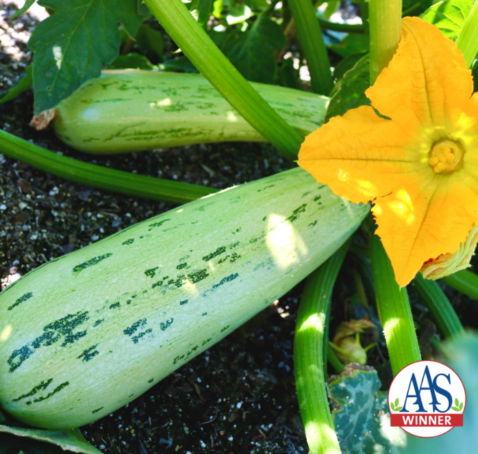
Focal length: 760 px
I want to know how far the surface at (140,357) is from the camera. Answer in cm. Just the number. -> 41.5
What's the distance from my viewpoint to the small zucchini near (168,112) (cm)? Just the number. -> 52.9
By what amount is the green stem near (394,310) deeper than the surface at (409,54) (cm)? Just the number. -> 6.8
